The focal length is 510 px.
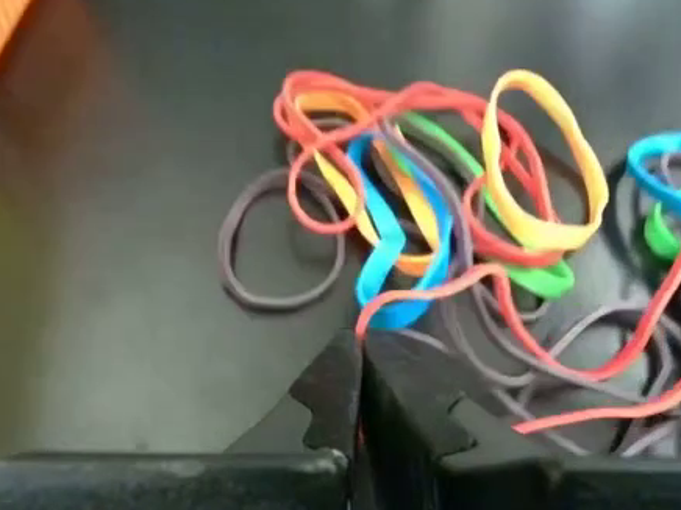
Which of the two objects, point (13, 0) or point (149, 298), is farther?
point (13, 0)

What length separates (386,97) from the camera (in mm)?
168

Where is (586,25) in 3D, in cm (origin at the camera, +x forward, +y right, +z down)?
(22.4, 10.6, -9.9)

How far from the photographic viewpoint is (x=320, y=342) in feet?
0.44

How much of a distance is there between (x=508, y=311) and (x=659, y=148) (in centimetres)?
9.5

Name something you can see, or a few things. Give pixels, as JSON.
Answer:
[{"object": "blue rubber band", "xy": [413, 245]}]

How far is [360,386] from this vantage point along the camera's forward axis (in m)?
0.08

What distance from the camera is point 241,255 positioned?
0.15 meters

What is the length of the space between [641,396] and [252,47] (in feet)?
0.57

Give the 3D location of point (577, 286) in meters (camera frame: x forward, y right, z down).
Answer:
(0.150, 0.069, 0.009)

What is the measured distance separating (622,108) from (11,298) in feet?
0.71

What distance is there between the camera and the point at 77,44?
0.19m

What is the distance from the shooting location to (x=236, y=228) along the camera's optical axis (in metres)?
0.15

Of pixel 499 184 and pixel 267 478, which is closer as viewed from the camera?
pixel 267 478

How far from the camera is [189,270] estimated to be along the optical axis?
0.464 feet

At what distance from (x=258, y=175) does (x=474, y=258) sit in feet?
0.23

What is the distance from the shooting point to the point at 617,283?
0.15m

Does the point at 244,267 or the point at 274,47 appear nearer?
the point at 244,267
